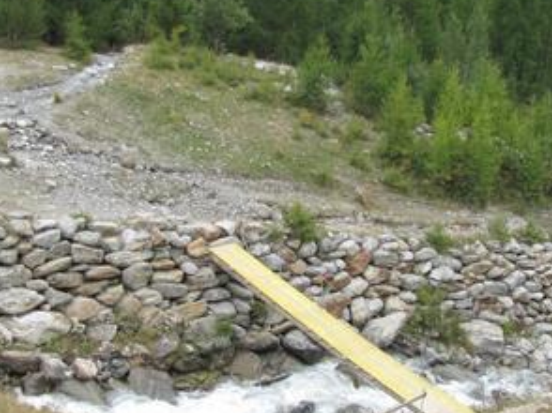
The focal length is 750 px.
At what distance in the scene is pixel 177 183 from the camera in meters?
15.9

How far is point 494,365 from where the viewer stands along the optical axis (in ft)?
44.7

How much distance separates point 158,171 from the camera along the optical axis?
16.2 meters

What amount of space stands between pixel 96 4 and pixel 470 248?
1847cm

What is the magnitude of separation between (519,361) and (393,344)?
2427mm

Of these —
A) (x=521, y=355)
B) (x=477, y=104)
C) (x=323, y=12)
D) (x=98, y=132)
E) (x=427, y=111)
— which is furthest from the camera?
(x=323, y=12)

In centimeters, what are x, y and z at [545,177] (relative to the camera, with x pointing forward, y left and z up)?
(1954, -710, 76)

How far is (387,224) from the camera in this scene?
1623 centimetres

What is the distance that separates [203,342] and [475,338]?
5213mm

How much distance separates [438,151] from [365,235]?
4.19 metres

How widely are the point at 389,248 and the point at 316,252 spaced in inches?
61.1

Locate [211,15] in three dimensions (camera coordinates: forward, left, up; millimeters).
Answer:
(26252, 2230, 6581)

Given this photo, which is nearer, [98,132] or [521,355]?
[521,355]

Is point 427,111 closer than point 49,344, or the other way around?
point 49,344

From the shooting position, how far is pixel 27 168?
15.1 meters

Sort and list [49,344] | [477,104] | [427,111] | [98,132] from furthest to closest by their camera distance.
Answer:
1. [427,111]
2. [477,104]
3. [98,132]
4. [49,344]

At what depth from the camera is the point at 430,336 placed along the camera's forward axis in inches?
550

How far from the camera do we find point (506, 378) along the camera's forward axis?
1320 centimetres

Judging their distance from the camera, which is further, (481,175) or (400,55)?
(400,55)

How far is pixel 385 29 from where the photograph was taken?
3147cm

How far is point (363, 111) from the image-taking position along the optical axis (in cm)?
2295

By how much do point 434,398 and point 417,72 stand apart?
17.8 metres

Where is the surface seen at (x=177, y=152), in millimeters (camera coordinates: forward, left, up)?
(17119, 2237, 1205)
